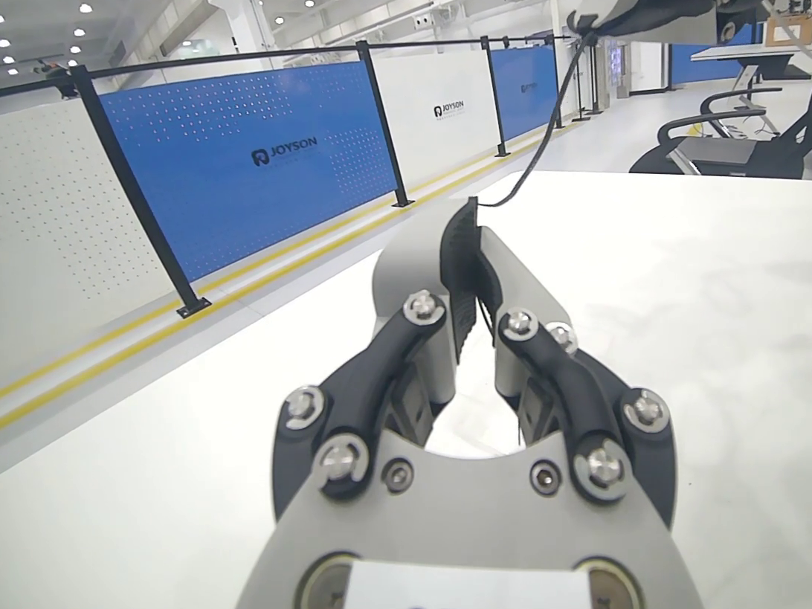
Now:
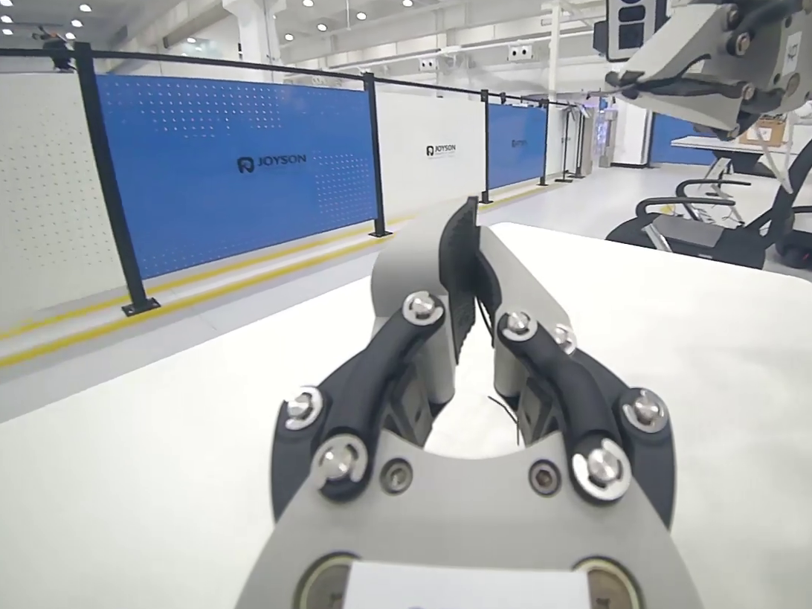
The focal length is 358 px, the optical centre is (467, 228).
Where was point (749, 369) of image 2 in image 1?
[789, 289]
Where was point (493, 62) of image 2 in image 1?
[490, 5]
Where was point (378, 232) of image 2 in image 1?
[400, 202]
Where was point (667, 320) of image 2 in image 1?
[695, 248]
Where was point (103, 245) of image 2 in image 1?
[147, 257]
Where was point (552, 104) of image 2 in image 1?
[558, 39]
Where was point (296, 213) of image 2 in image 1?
[318, 196]
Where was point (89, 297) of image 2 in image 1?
[146, 306]
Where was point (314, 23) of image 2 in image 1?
[301, 0]
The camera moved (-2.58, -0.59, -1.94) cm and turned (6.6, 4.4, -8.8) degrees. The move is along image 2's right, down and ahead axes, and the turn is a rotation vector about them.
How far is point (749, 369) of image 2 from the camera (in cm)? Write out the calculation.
In image 1: (789, 289)
Lens distortion: too large to triangulate
Estimated depth ≈ 33.8 cm
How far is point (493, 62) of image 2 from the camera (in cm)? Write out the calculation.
In image 1: (490, 5)
Lens distortion: small
With the camera's turn undone = (490, 5) rotated by (-6.6, -4.4, 8.8) degrees = (491, 63)
Shift in x = 491 - 493 = -2 px, too small to triangulate
Estimated depth ≈ 569.6 cm
